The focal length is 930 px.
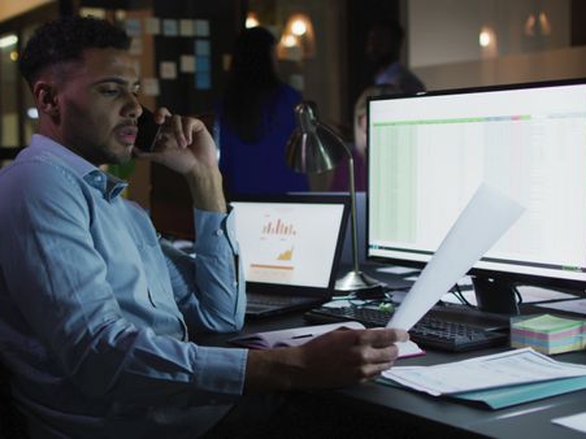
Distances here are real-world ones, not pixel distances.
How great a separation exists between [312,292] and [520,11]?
323 cm

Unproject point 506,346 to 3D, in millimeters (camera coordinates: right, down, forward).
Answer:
(354, 210, 1557)

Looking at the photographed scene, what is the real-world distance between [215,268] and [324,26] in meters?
3.86

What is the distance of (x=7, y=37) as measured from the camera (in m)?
4.39

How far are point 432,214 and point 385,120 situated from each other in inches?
9.4

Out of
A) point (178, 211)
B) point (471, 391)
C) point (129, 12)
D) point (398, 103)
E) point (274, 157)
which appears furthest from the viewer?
point (129, 12)

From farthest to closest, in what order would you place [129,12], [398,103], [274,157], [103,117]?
1. [129,12]
2. [274,157]
3. [398,103]
4. [103,117]

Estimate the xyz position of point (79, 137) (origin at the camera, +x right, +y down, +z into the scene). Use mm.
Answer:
(-364, -141, 1577)

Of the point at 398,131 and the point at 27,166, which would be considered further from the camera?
the point at 398,131

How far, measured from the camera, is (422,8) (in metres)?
5.33

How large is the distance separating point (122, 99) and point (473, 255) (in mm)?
667

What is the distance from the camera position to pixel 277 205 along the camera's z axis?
219 centimetres

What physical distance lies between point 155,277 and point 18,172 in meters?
0.33

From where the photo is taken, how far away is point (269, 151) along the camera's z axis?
3.62 meters

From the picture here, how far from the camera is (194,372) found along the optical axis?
132 centimetres

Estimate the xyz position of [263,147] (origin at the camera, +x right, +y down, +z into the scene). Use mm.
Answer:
(-116, -280, 3604)

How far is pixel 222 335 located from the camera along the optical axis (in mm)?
1749

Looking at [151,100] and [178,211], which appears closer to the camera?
[178,211]

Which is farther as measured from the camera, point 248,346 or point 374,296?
point 374,296

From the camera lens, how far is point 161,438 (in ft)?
4.77

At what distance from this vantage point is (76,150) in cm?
159

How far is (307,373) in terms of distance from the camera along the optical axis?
1.31 m

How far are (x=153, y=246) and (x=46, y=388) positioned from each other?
40 centimetres
